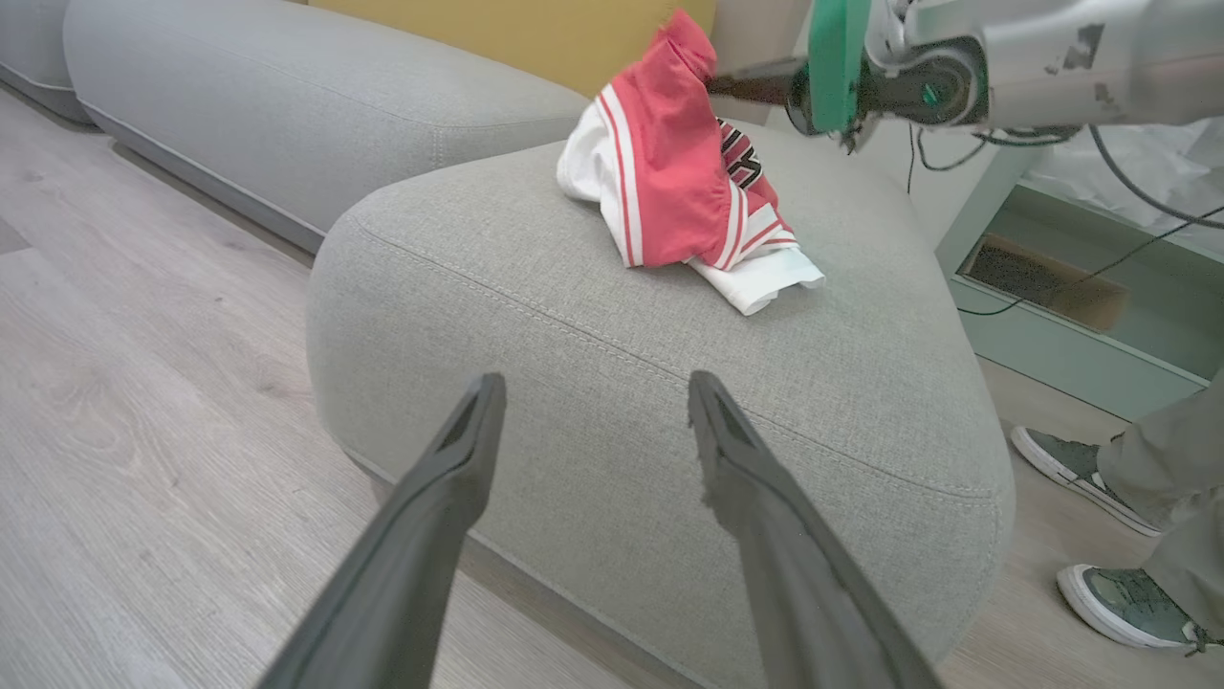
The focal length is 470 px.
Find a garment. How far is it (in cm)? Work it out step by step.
Location: (656, 161)
Edge pixels: (604, 217), (751, 146)
Span in the image = sqrt((751 - 604)**2 + (217 - 146)**2) = 163 px
True span ~ 12.4 cm
Depth = focal length * true span / span in the image = 470 * 12.4 / 163 = 35.8 cm
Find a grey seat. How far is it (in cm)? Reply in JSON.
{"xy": [469, 280], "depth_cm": 32.5}
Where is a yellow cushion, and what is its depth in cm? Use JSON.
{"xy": [571, 41], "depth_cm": 105.0}
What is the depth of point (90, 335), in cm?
62.0
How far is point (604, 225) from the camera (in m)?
0.369
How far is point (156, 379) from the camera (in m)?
0.589
